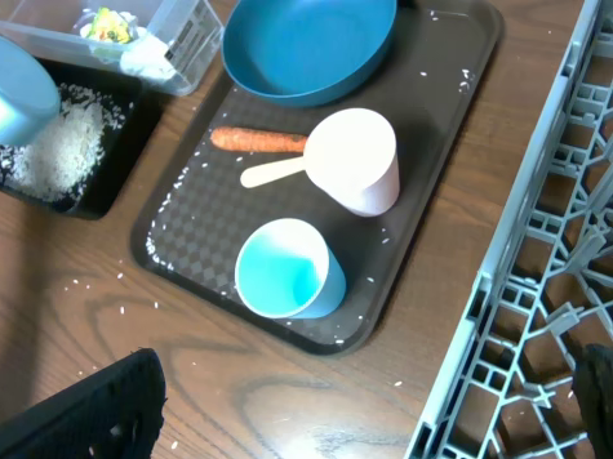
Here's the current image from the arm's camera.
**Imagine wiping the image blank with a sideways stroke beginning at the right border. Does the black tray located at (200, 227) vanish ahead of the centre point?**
no

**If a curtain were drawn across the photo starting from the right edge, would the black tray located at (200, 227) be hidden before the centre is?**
no

